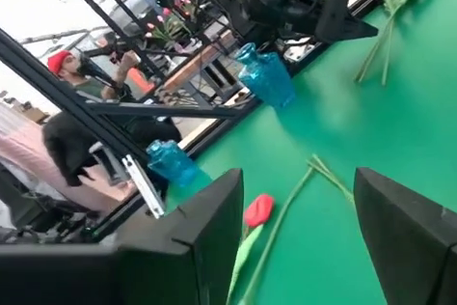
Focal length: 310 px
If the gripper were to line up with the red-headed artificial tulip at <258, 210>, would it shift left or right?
left
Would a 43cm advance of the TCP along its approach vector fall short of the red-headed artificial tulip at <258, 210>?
no
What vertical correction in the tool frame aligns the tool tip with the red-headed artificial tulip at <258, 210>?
down: 17.3cm
